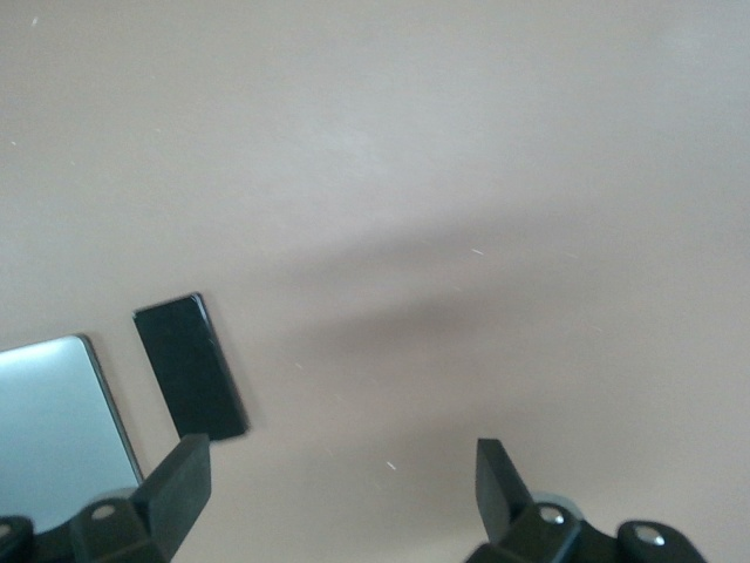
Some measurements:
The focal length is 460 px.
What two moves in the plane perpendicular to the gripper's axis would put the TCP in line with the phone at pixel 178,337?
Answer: You'd move 190 millimeters left and 30 millimeters down.
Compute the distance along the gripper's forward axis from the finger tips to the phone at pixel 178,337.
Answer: The phone at pixel 178,337 is 299 millimeters ahead.
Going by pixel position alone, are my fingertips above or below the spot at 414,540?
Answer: In the picture, the fingertips are above the spot at 414,540.
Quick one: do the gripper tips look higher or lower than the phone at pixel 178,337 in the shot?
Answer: The gripper tips are lower in the shot.
